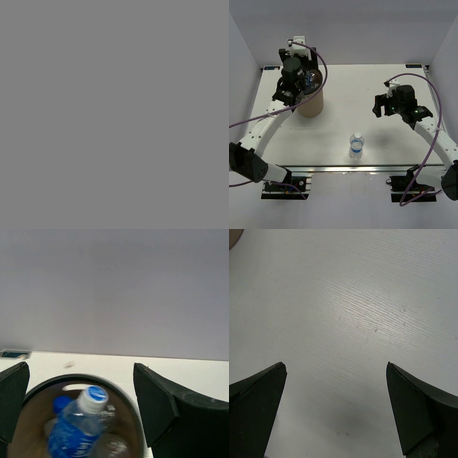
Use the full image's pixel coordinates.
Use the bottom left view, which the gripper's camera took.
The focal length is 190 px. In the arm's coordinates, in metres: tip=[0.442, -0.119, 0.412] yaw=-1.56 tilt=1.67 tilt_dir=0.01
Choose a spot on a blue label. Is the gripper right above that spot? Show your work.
Blue label: pixel (75, 429)
Spot straight below the gripper: (83, 431)
Error right in the picture ≈ -0.010 m
Error up in the picture ≈ 0.002 m
Picture right, in the arm's axes = (cos(yaw), sin(yaw)) = (cos(-1.56), sin(-1.56)) = (0.011, -1.000)
Picture up, in the arm's axes = (-sin(yaw), cos(yaw)) = (1.000, 0.011)
Move = error right * picture right + error up * picture up = -0.010 * (0.011, -1.000) + 0.002 * (1.000, 0.011) = (0.002, 0.010) m
Goal = tip + move = (0.442, -0.119) + (0.002, 0.010) = (0.444, -0.109) m
Length of the move = sqrt(0.002^2 + 0.010^2) = 0.010 m
Lined up (within 0.02 m)? 0.010 < 0.02, so yes
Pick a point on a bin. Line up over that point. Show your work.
Bin: pixel (129, 403)
Spot straight below the gripper: (83, 431)
Error right in the picture ≈ 0.071 m
Error up in the picture ≈ 0.050 m
Picture right, in the arm's axes = (cos(yaw), sin(yaw)) = (cos(-1.56), sin(-1.56)) = (0.011, -1.000)
Picture up, in the arm's axes = (-sin(yaw), cos(yaw)) = (1.000, 0.011)
Move = error right * picture right + error up * picture up = 0.071 * (0.011, -1.000) + 0.050 * (1.000, 0.011) = (0.051, -0.070) m
Goal = tip + move = (0.442, -0.119) + (0.051, -0.070) = (0.493, -0.189) m
Length of the move = sqrt(0.051^2 + (-0.070)^2) = 0.087 m
Lined up already (within 0.02 m)? 0.087 >= 0.02, so no
